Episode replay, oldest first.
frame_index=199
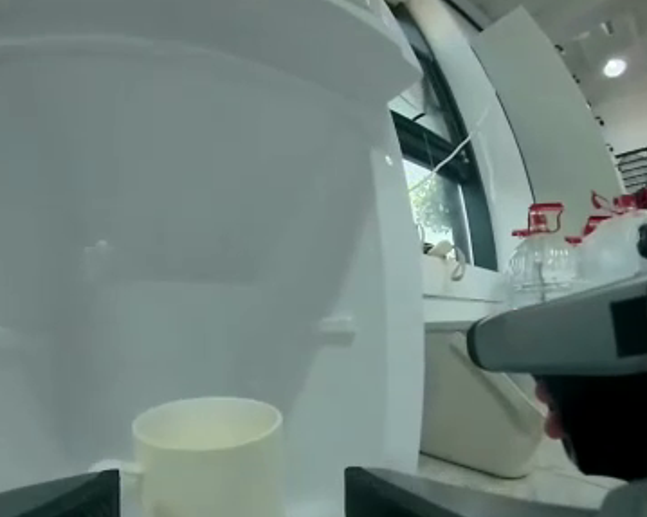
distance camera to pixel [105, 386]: 6.9 in
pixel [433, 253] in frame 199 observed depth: 28.0 in
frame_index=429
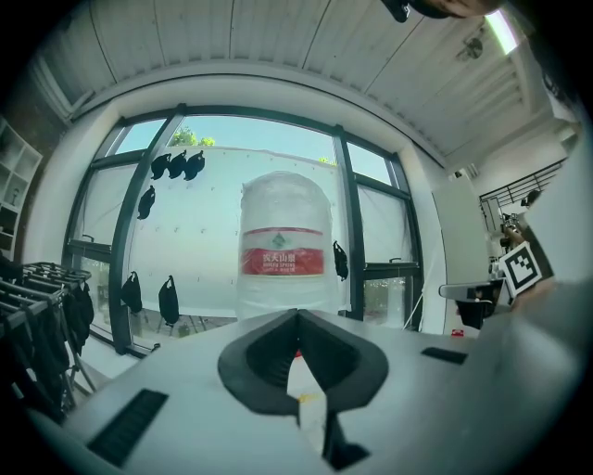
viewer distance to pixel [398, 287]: 46.1 in
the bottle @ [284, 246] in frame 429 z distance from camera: 11.1 in
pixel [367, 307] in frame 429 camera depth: 40.4 in
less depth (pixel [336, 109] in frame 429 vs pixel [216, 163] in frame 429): Pixel [216, 163] in frame 429
